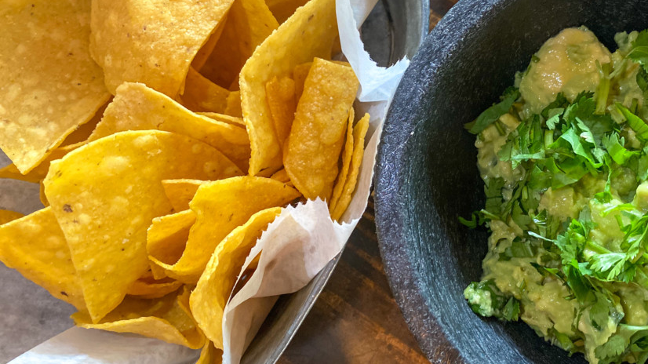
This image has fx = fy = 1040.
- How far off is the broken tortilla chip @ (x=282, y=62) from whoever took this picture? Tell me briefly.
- Around 15.3in.
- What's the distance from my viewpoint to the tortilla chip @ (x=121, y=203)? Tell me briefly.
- Estimated at 15.1in.
